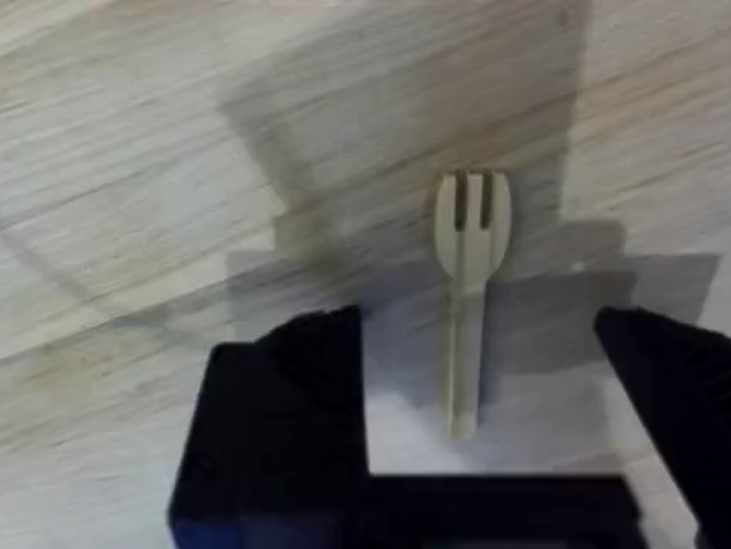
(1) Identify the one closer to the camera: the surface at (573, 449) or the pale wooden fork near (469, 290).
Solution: pale wooden fork near (469, 290)
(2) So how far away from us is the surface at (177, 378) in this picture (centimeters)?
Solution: 21.9
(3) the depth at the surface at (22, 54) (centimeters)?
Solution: 16.2
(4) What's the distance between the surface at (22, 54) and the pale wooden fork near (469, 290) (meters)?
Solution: 0.161
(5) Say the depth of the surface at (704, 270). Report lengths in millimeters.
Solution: 202
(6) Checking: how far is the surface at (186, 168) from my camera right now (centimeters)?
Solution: 17.9
